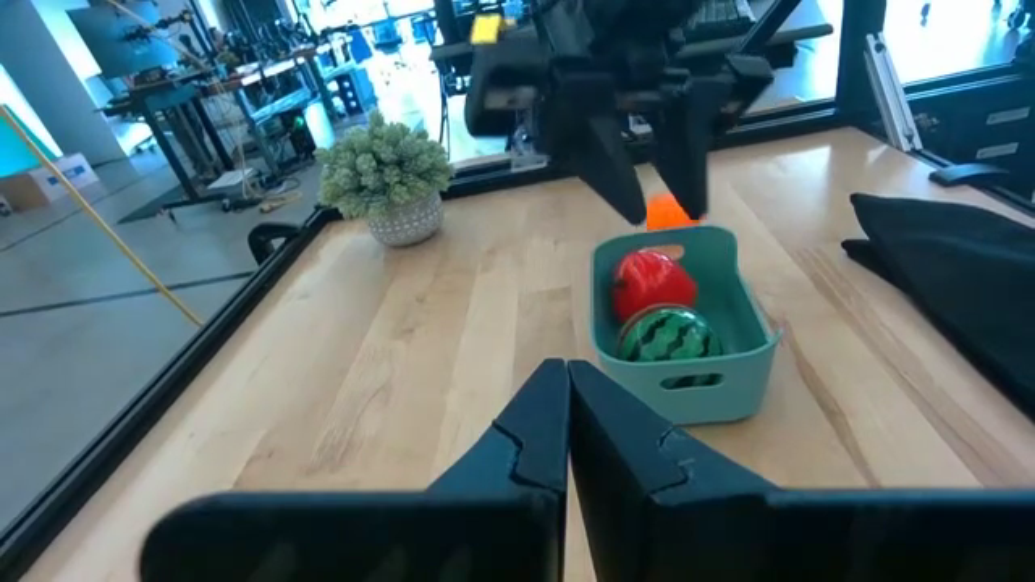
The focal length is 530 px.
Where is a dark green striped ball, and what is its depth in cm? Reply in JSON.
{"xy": [667, 333], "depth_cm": 29.7}
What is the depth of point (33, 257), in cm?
382.7
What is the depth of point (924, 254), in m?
0.368
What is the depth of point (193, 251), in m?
3.261
